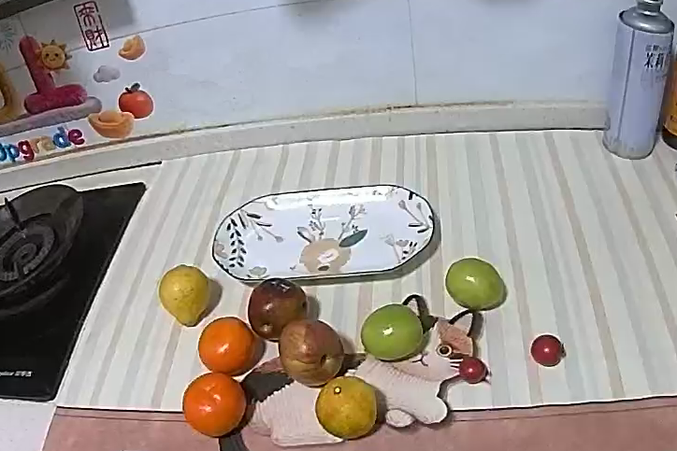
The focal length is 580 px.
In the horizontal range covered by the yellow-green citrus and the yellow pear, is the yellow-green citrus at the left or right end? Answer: right
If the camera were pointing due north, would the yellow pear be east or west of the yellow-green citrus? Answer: west
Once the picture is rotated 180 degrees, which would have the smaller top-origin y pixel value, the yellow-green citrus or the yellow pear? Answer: the yellow-green citrus
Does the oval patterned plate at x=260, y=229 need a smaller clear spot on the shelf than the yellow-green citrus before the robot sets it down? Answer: no
